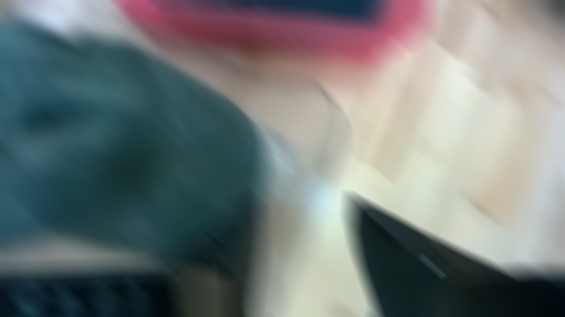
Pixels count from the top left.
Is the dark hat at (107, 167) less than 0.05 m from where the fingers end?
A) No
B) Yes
A
